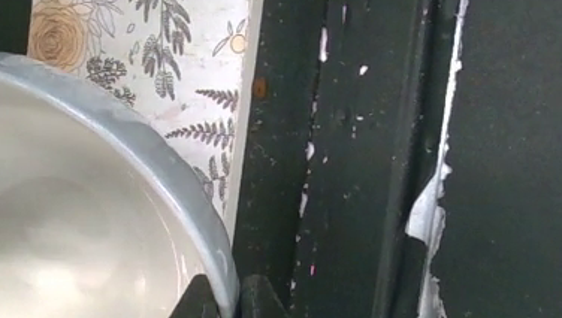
**Which is the far one, point (549, 275) or point (14, 309)?**
point (549, 275)

**How far is point (36, 127) from where the picture was taken?**
153 mm

**Find out if point (69, 157) is farther than 80 mm from the camera
True or false?**
true

**Identify the one closer to the camera: point (210, 79) or point (42, 282).**
point (42, 282)

**Please estimate how far point (337, 78) lies from point (210, 79).**
62 mm

**In this picture, how far from the camera is point (337, 78)?**
296 mm

**Between point (69, 157) and point (42, 282), what's the distance?**
41 mm

